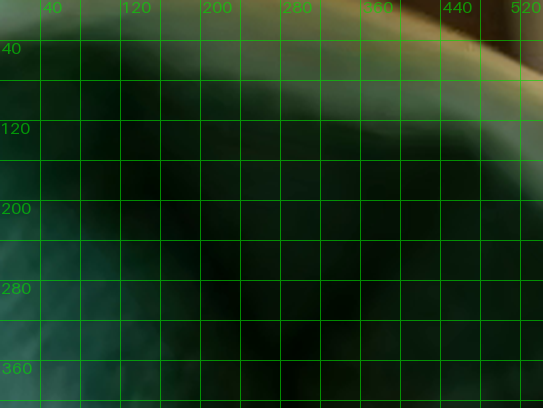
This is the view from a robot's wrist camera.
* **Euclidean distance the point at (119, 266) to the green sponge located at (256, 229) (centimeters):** 1.7
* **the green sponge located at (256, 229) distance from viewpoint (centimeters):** 9.4
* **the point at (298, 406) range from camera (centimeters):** 9.3
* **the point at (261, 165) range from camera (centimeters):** 9.4
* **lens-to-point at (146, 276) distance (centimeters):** 9.5
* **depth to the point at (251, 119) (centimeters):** 9.3
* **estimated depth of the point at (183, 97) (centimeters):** 9.3
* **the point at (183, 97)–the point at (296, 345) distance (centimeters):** 3.2
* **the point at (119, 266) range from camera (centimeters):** 9.6
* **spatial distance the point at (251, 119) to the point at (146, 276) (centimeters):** 2.3
